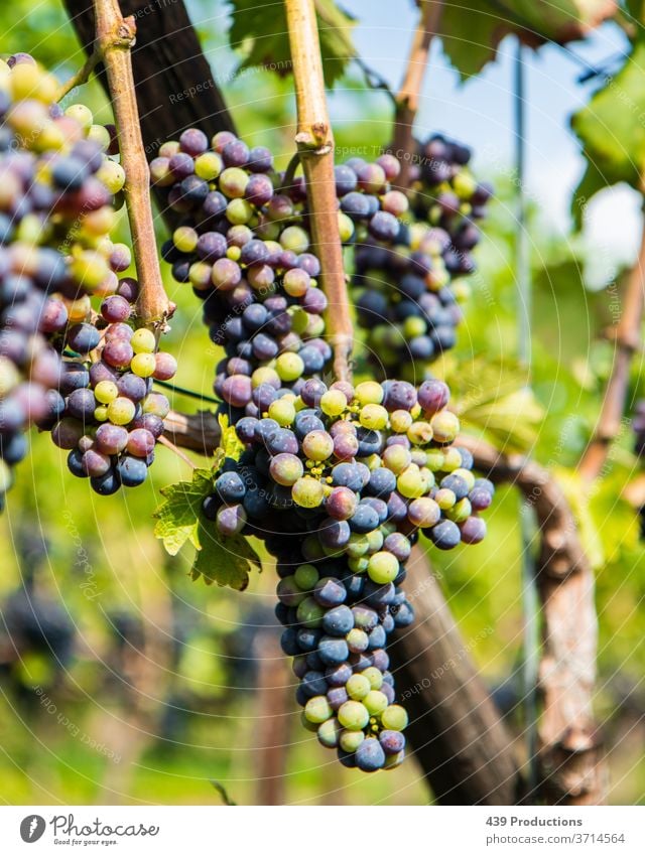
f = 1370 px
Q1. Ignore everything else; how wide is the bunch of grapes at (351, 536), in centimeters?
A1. My estimate is 11.3 cm.

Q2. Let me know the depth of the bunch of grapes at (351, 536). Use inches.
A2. About 22.6 in.

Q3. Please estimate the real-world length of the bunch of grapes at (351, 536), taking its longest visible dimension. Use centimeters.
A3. It's about 16.1 cm long.

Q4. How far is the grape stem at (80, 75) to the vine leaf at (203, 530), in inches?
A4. Looks like 7.8 in.

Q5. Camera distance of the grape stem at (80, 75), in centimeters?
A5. The depth is 53.1 cm.

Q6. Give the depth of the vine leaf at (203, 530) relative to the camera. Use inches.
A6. 23.6 in from the camera.

